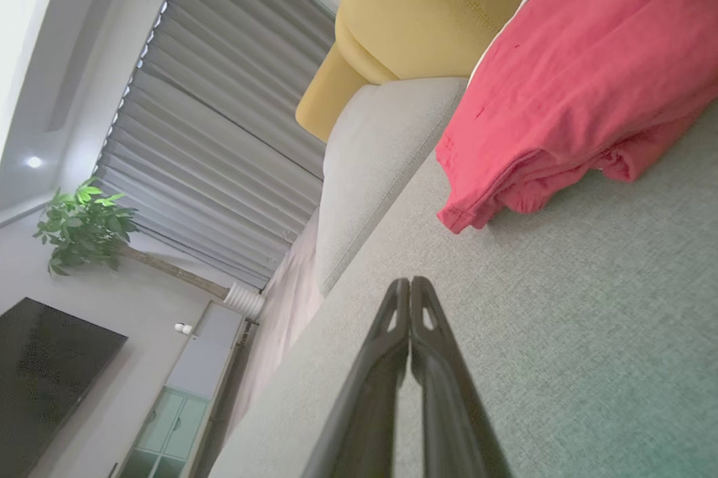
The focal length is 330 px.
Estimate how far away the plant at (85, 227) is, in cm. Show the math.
Real size ≈ 82.5 cm
Opposite edges: (61, 275), (104, 193)
Size in the image = √((104 − 61)² + (275 − 193)²) = 93 px
Distance from the camera = focal length × real size / size in the image = 330 × 82.5 / 93 = 292.7 cm
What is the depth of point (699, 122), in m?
0.151
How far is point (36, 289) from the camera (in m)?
2.415
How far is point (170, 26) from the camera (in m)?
2.910
